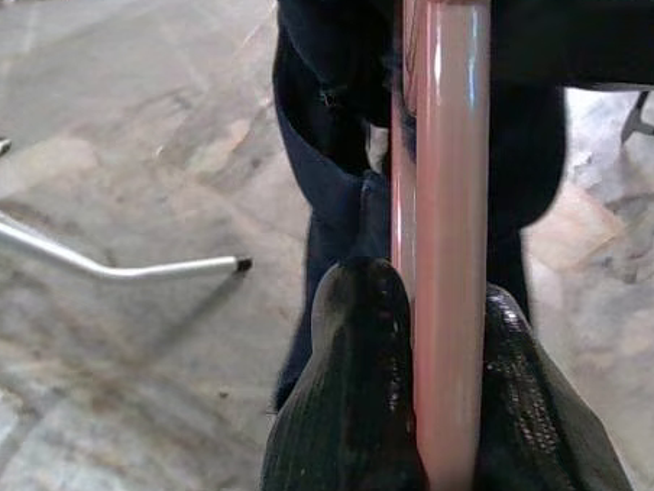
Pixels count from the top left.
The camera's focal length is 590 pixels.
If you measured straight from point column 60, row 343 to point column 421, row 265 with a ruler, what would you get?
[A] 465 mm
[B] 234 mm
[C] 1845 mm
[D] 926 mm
D

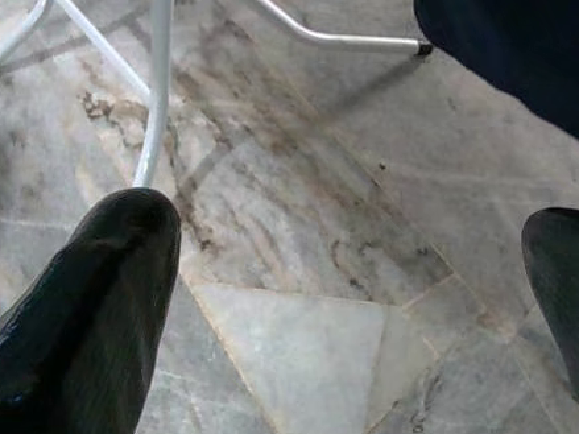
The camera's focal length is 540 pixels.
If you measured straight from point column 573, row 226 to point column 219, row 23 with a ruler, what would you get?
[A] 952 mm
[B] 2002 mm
A

